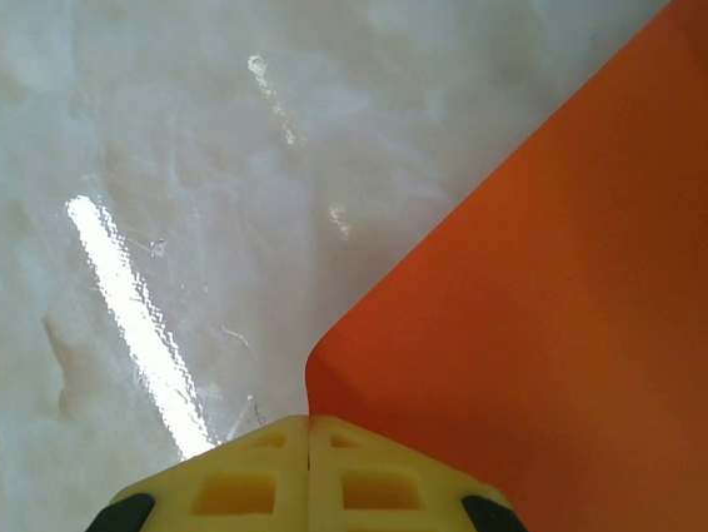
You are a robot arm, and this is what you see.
Q1. Gripper needs to face the orange sheet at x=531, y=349. What's the shift across and up/down?
A1. 5.1 centimeters right / 0.3 centimeters up

Q2. How far does the hand have to reach forward to get level with the orange sheet?
A2. approx. 2.4 centimeters

